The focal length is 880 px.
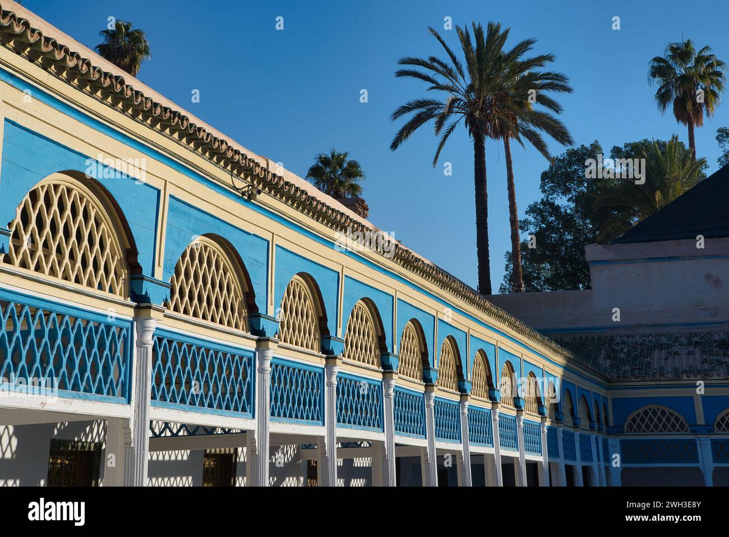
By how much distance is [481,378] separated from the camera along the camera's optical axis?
18281 millimetres

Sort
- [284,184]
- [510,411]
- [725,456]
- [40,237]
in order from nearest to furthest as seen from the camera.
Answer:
[40,237]
[284,184]
[510,411]
[725,456]

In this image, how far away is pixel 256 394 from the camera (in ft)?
32.8

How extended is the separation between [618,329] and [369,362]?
21.0 m

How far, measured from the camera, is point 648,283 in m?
32.2

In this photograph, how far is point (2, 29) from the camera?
6570 mm

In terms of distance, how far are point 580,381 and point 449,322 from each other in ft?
35.0

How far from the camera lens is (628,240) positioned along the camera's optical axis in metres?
33.6

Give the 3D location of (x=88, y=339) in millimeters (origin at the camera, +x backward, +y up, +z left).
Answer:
(-7602, -610, 2372)

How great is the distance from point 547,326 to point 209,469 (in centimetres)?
2068

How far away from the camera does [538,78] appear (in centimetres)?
2862

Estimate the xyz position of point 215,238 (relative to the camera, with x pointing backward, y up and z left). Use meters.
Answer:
(-9.59, 0.33, 1.62)

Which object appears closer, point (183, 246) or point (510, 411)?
point (183, 246)

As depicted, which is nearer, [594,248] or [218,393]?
[218,393]

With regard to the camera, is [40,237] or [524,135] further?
[524,135]

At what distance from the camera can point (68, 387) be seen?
7.20 meters

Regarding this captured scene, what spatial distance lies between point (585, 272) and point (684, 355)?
681 inches

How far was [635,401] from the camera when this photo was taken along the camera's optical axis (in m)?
28.1

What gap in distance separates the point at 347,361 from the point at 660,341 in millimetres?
21417

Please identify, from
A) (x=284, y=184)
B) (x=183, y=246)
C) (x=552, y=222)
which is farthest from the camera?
(x=552, y=222)

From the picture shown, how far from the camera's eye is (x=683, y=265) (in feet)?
105

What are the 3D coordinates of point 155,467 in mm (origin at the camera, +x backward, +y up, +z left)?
(-13141, -2966, 3116)
